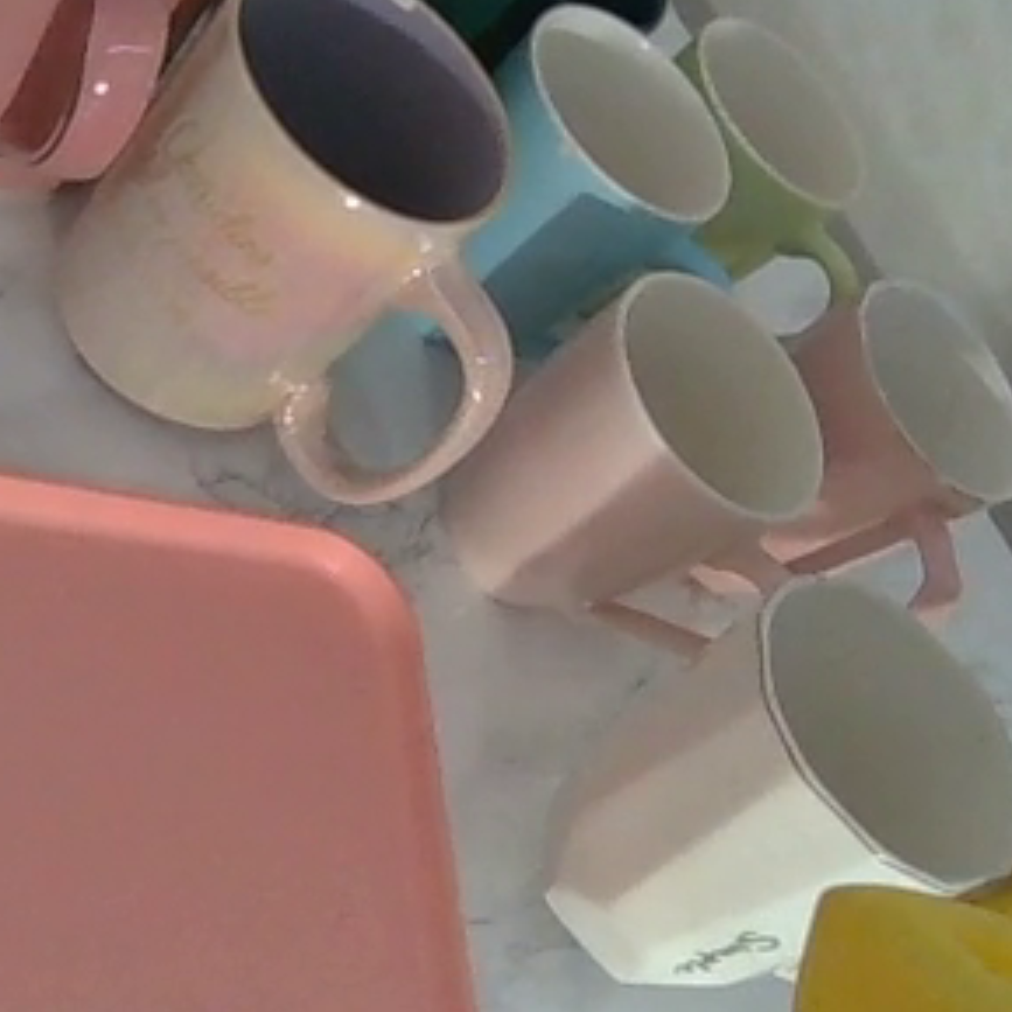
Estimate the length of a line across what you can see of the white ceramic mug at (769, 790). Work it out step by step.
Real size ≈ 12.6 cm
Opposite edges: (547, 896), (980, 690)
Size in pixels = √((980 − 547)² + (896 − 690)²) = 480 px
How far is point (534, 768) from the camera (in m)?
0.433
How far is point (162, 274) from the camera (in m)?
0.365
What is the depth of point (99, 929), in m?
0.334
